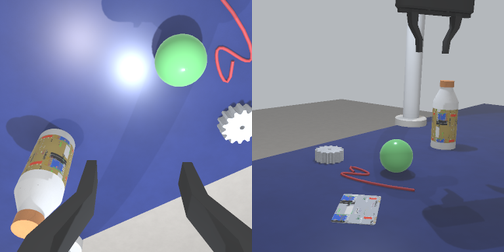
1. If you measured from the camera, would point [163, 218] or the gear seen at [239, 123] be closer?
the gear seen at [239, 123]
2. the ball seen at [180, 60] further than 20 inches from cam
no
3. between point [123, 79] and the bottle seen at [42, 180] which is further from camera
point [123, 79]
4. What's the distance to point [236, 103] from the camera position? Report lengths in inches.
approximately 13.3 inches
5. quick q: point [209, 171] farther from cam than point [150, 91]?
yes
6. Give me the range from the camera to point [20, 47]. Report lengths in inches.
approximately 11.3 inches
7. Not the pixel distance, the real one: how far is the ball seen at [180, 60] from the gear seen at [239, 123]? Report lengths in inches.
approximately 5.6 inches
